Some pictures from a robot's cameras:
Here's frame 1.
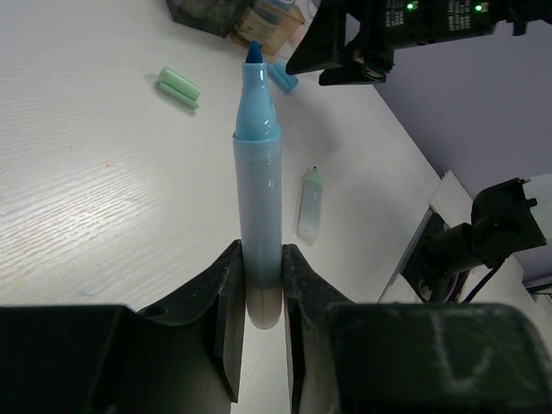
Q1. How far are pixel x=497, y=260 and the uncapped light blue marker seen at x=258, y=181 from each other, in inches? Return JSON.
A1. {"result_in": 16.9}

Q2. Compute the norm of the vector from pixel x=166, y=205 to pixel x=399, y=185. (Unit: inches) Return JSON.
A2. {"result_in": 15.9}

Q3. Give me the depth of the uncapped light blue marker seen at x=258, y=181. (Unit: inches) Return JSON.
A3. {"result_in": 4.1}

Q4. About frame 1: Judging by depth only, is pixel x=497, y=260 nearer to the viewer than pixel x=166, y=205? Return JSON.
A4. {"result": false}

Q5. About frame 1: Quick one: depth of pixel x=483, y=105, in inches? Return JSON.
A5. {"result_in": 25.1}

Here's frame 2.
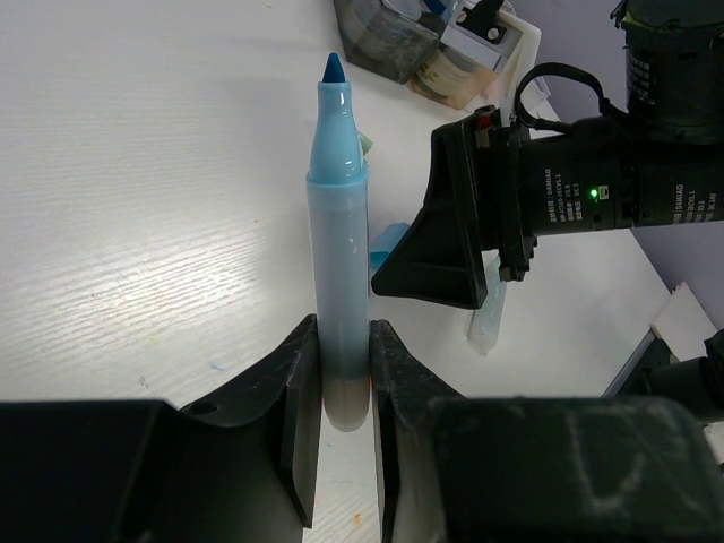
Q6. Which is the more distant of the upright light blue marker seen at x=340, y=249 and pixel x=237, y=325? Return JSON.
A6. {"result": "pixel x=237, y=325"}

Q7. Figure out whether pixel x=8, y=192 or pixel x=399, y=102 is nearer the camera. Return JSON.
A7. {"result": "pixel x=8, y=192"}

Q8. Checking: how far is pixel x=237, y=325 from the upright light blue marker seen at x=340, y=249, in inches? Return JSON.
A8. {"result_in": 6.5}

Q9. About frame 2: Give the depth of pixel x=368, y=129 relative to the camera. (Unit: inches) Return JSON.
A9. {"result_in": 15.5}

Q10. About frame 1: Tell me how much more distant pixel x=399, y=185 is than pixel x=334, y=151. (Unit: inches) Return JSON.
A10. {"result_in": 3.2}

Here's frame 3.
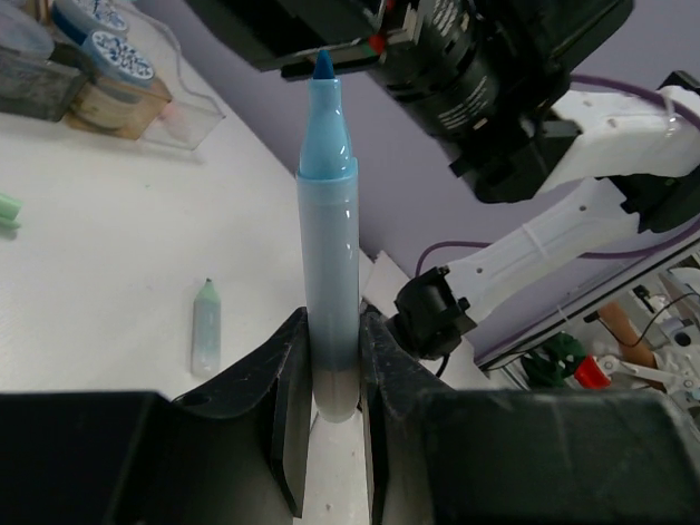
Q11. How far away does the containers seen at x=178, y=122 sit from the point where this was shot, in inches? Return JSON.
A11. {"result_in": 19.4}

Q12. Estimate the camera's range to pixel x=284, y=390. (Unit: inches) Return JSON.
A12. {"result_in": 3.3}

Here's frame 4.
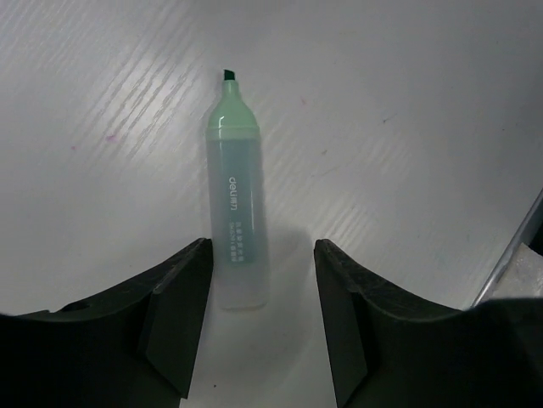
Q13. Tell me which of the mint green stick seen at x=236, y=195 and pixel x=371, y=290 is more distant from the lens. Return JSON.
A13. {"result": "mint green stick seen at x=236, y=195"}

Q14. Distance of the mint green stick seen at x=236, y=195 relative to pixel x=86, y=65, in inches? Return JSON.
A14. {"result_in": 3.3}

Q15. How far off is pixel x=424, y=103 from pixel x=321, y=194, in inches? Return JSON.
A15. {"result_in": 2.8}

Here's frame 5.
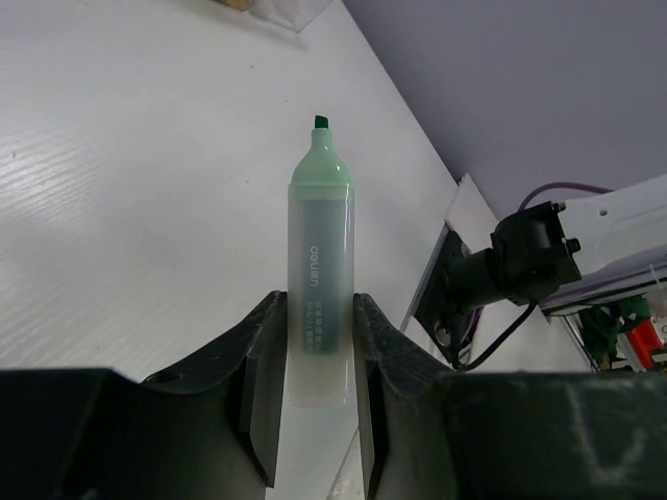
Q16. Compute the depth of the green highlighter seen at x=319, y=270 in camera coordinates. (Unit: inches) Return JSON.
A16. {"result_in": 5.4}

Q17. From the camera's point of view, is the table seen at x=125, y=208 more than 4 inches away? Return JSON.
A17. {"result": true}

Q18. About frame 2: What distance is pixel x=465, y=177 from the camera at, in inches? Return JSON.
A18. {"result_in": 8.7}

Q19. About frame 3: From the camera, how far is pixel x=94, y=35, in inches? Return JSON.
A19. {"result_in": 16.1}

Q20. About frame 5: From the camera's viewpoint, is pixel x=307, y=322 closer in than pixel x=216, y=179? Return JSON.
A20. {"result": true}

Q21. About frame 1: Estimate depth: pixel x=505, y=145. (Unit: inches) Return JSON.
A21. {"result_in": 25.3}

